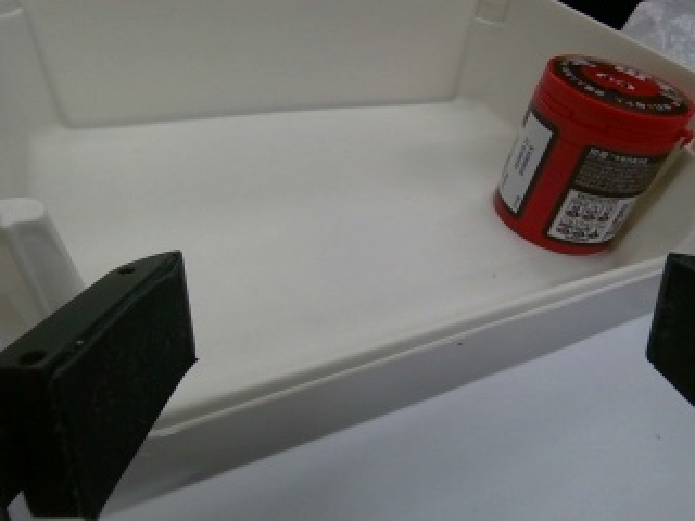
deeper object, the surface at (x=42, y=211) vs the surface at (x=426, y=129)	The surface at (x=426, y=129).
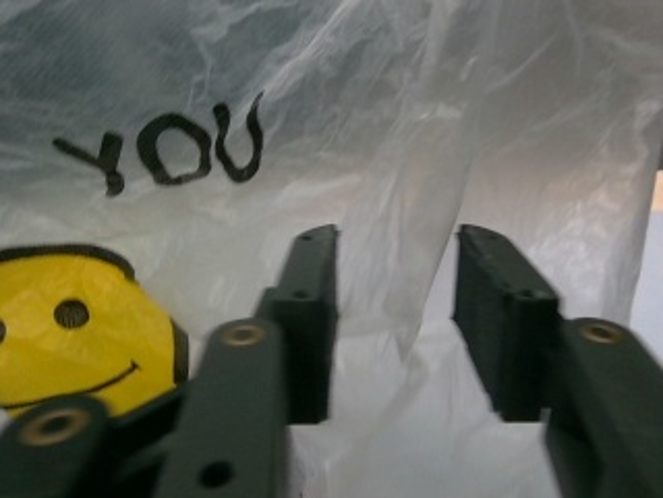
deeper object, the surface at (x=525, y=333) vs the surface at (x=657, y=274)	The surface at (x=657, y=274).
